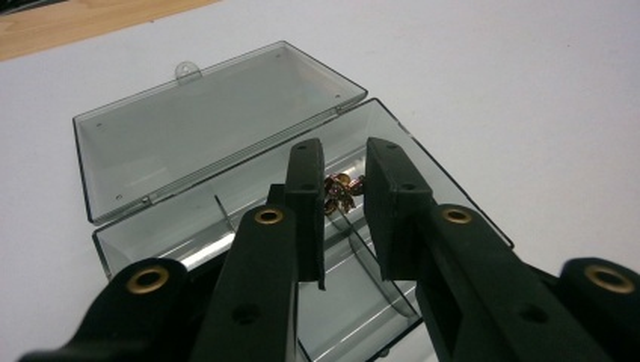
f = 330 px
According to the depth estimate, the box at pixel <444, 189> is 19.9 cm from the camera.
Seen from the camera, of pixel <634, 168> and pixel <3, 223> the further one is pixel <634, 168>.
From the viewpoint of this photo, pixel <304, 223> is 8.4 cm away.
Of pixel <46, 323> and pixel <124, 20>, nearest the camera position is pixel <46, 323>.
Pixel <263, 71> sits 29.1 cm from the camera.
